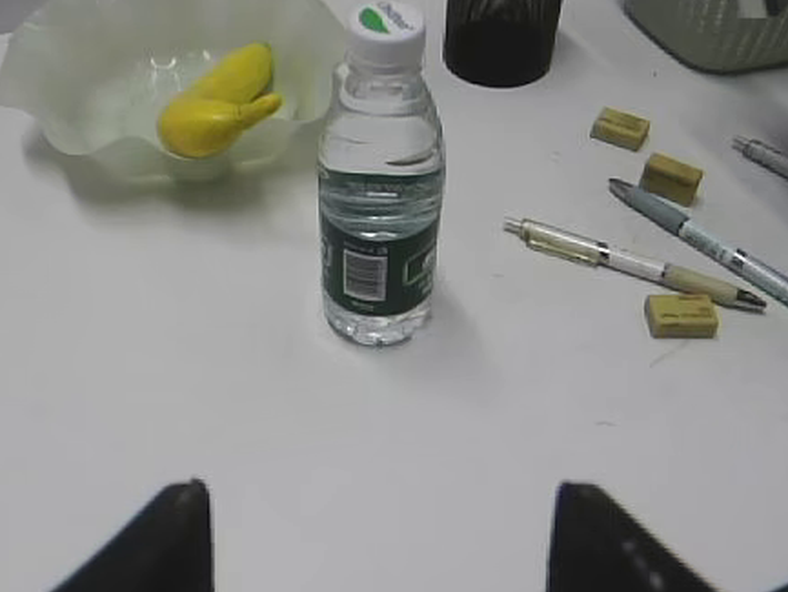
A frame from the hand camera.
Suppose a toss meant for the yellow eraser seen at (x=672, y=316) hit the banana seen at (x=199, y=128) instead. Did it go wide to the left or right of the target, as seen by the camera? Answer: Left
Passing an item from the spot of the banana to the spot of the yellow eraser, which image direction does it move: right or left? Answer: Right
